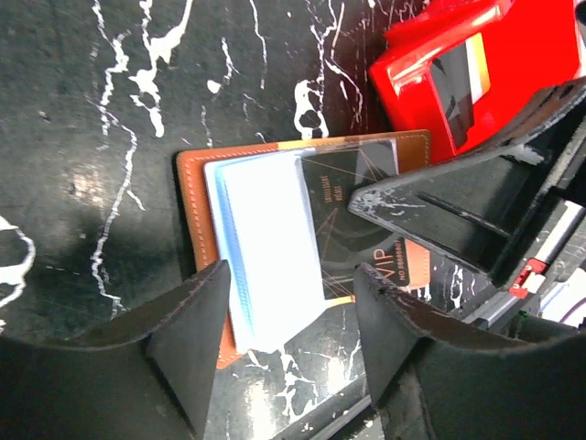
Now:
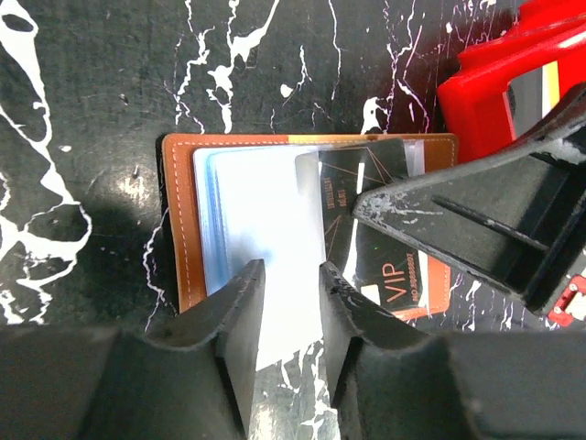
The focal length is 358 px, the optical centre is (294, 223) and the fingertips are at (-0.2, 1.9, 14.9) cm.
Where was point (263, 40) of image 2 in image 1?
[183, 39]
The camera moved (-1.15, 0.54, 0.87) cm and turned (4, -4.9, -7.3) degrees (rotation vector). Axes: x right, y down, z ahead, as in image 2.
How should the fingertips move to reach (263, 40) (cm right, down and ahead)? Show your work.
Match in image 1: (183, 39)
Lens distortion: small
Corrected for the turn = (183, 39) rotated by (-4, 4.9, 7.3) degrees = (240, 63)
Parallax in x = 240 - 263 = -23 px
Pixels from centre = 240 - 294 = -54 px
Depth = (focal length * move right - pixels from centre * move ahead) / parallax = (358 * (-1.15) - (-54) * 0.87) / (-23) = (-411.7 - (-46.98)) / (-23) = -364.72 / (-23) = 15.9 cm
Right of the camera = (x - centre x) * depth / focal length = (263 - 294) * 15.9 / 358 = -1.4 cm
Down from the camera = (y - centre y) * depth / focal length = (40 - 223) * 15.9 / 358 = -8.1 cm
From the fingertips = (right, down, depth) - fingertips = (-1.4, -8.1, 15.9) - (-0.2, 1.9, 14.9) = (-1.2, -10.0, 1.0) cm
Is that point where the fingertips would close? no
